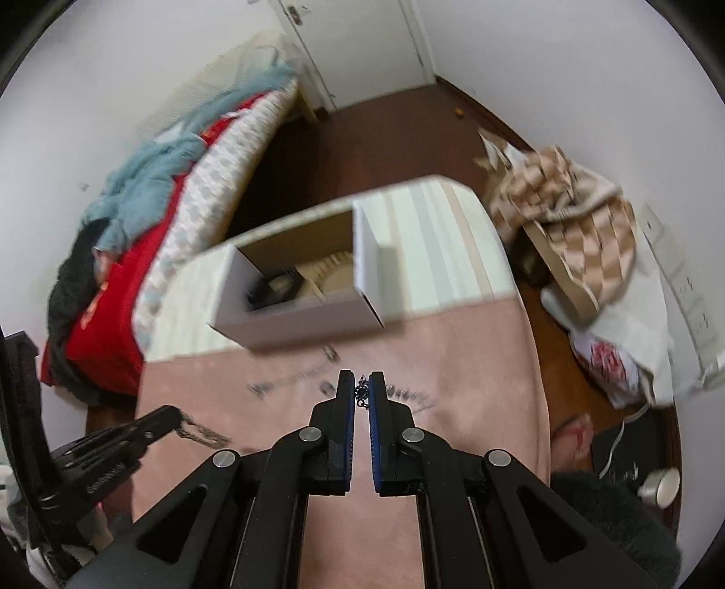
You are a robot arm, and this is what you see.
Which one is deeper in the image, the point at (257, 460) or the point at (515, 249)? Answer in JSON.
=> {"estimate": "point at (515, 249)"}
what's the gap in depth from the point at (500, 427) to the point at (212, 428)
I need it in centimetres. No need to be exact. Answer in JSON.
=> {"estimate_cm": 9}
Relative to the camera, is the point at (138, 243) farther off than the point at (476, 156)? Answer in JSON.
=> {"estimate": false}
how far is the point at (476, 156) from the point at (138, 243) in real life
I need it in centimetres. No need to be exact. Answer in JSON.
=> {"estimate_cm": 131}
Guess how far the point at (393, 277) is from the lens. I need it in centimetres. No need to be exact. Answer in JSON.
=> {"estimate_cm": 30}
